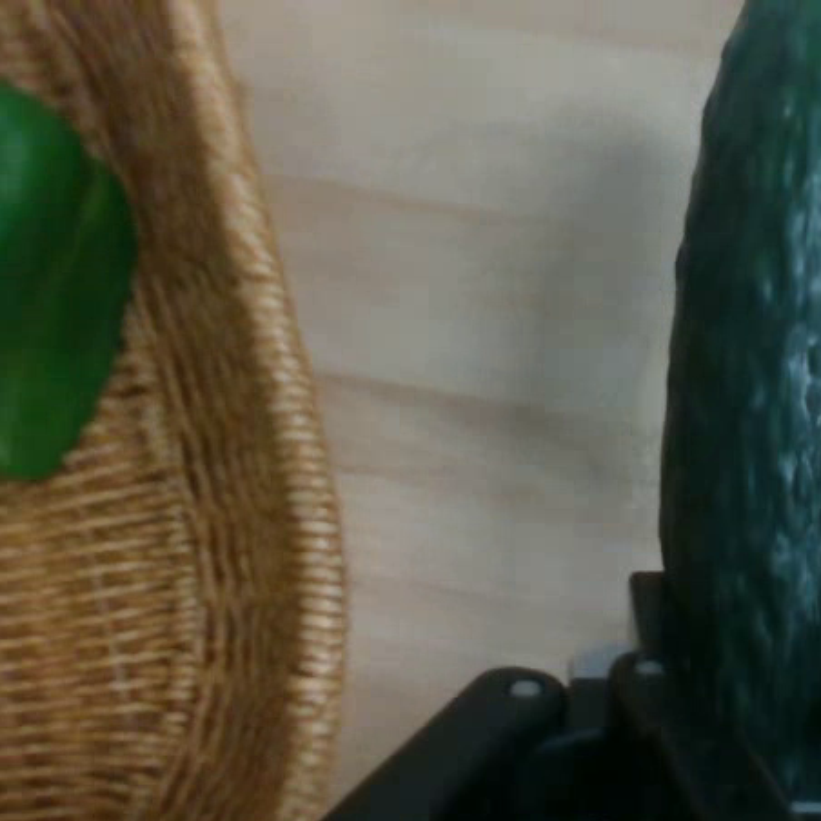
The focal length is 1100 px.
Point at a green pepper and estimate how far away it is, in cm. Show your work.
Location: (51, 293)
Edges: (64, 117), (64, 456)
Size in the image = 456 − 117 = 339 px
True size ≈ 7.4 cm
Depth = focal length × true size ÷ size in the image = 1100 × 7.4 ÷ 339 = 24.0 cm
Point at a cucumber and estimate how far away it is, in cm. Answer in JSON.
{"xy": [787, 380], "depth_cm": 15.3}
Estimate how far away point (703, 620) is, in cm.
15.5
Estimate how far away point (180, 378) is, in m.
0.263
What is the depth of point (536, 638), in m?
0.269
